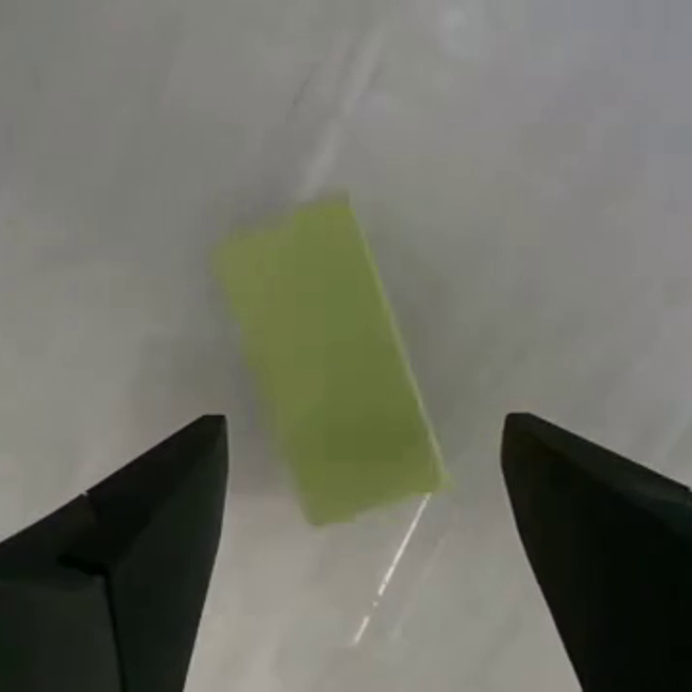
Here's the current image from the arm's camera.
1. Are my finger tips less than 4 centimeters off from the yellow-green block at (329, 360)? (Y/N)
Y
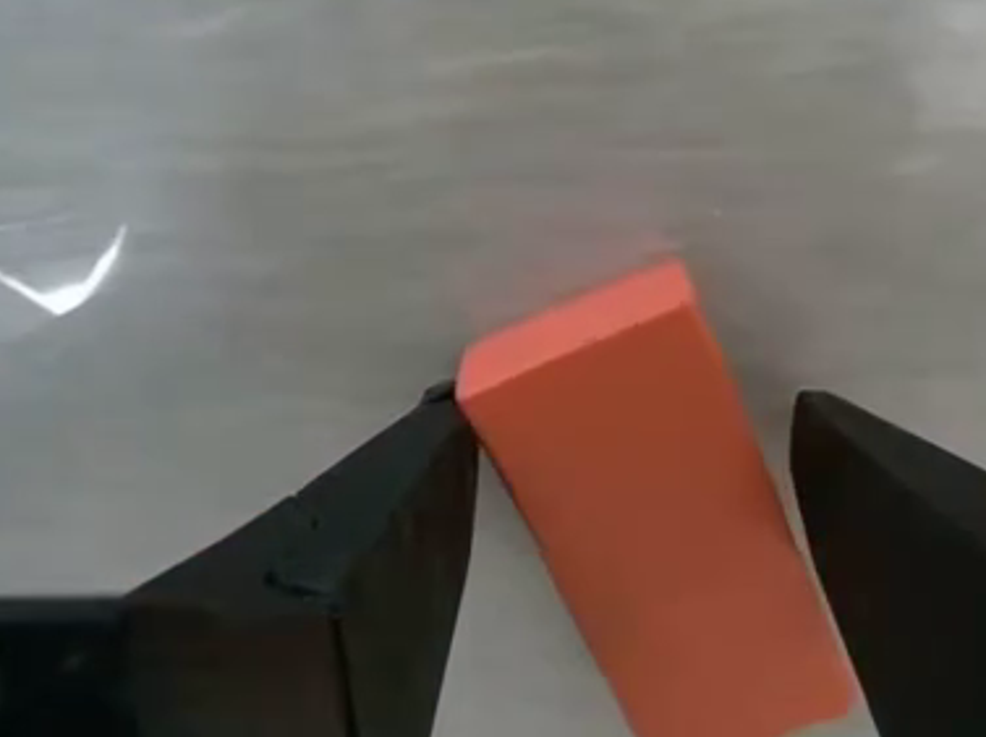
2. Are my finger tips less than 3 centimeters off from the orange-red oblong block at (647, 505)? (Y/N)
Y
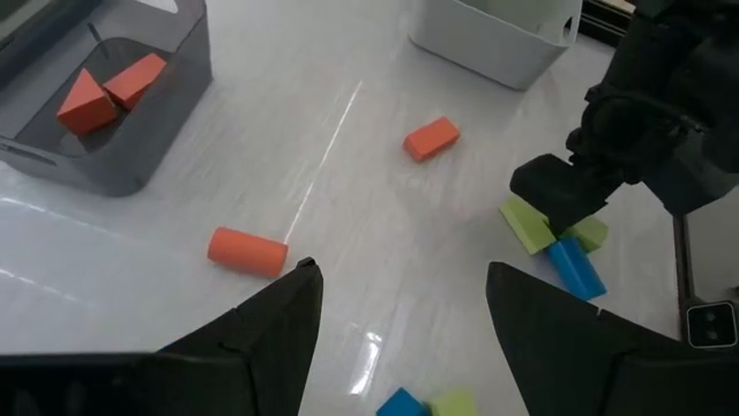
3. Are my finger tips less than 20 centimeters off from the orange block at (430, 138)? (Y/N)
N
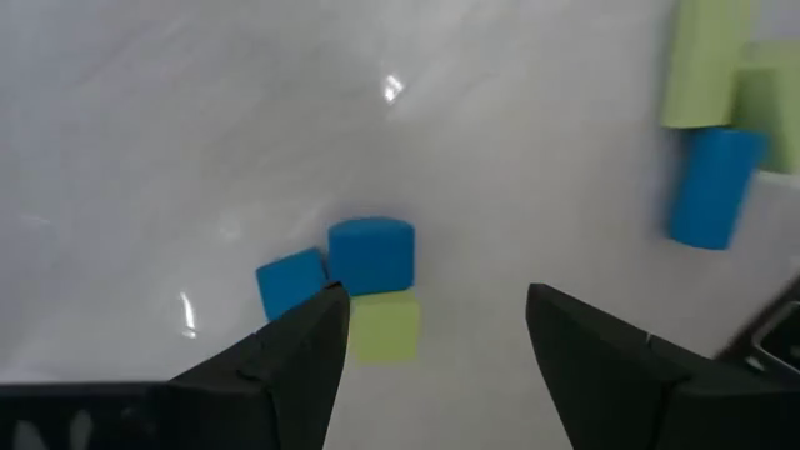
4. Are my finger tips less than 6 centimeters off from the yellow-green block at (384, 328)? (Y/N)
N
